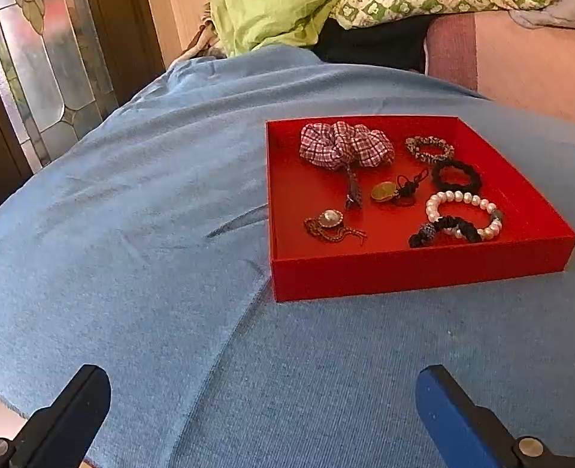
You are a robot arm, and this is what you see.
Compared with the spot at (156, 420), is the spot at (26, 330) closer to the camera? Reply YES or NO. Answer: NO
What's the distance from my viewpoint to the spot at (357, 5)? Use a full sentence. Answer: The distance from the camera to the spot at (357, 5) is 26.0 in.
camera to the spot at (119, 386) distance pls
Use a full sentence. Answer: From where the picture was taken, the spot at (119, 386) is about 7.9 in away.
Would the spot at (250, 236) be more than 7 in from the camera in this shot? Reply YES or NO. Answer: YES
